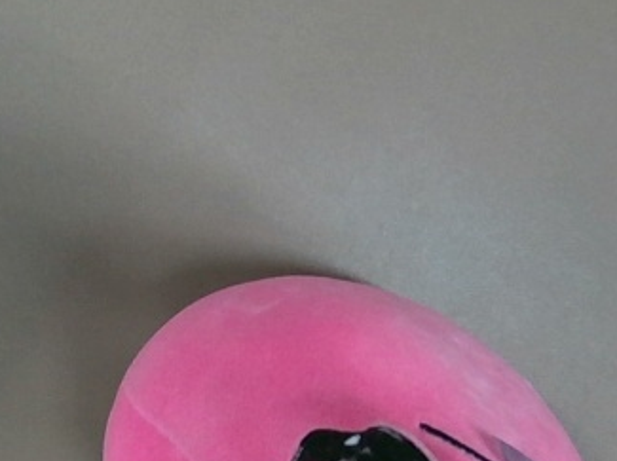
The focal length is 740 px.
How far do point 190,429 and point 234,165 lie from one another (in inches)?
5.47

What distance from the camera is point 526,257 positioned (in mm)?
321

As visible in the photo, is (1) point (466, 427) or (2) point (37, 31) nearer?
(1) point (466, 427)

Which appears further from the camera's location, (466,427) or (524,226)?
(524,226)

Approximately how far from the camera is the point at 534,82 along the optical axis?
12.60 inches

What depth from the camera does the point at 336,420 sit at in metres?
0.19

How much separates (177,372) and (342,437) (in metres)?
0.07

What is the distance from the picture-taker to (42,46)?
31.5cm

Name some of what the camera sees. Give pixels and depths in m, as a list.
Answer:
- toy (314, 384): 0.201 m

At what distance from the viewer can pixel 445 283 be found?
0.32 meters

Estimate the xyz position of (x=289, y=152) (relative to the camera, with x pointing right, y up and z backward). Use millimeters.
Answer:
(-8, 33, -318)

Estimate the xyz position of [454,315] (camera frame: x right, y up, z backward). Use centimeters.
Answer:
(6.5, -3.8, -32.0)

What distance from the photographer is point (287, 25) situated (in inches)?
12.49

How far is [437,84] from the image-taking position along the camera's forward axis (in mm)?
319

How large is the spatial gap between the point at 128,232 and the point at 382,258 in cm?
10.9

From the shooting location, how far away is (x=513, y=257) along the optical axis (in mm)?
321

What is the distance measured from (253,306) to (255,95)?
117 millimetres
